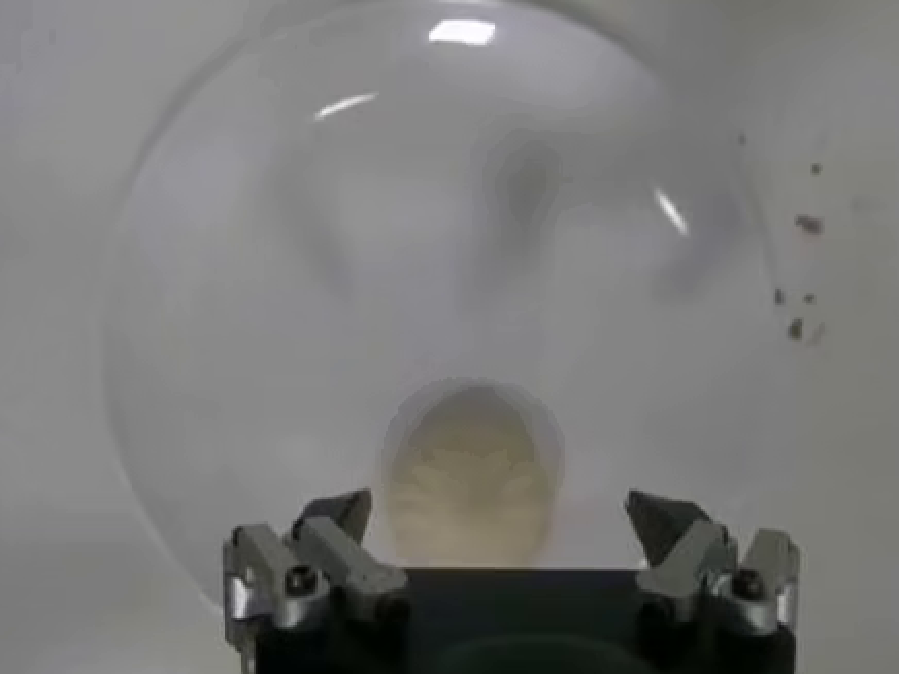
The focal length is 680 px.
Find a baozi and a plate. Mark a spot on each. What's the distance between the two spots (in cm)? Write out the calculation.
Baozi: pixel (467, 468), depth ≈ 33.3 cm
Plate: pixel (256, 231), depth ≈ 31.2 cm
Difference in the image plane ≈ 14.9 cm
Depth difference = 33.3 − 31.2 = 2.1 cm
Total distance = √(difference in the image plane² + depth difference²) = √(14.9² + 2.1²) = 15.0 cm
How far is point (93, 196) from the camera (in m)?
0.311
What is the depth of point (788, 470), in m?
0.357
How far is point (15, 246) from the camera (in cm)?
30.8
